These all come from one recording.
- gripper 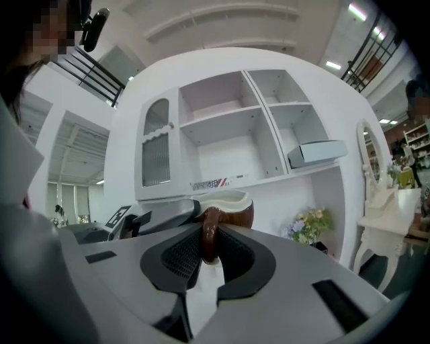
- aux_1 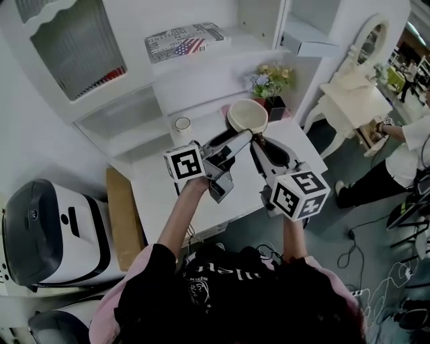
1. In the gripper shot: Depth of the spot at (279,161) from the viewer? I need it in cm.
35.7 cm
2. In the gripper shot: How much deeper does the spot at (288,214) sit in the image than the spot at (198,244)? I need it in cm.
42.7 cm
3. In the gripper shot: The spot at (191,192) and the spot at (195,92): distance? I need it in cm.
64.6 cm
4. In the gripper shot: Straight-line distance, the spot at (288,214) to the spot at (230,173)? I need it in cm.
45.5 cm
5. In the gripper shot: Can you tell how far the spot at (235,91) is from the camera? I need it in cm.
60.2 cm
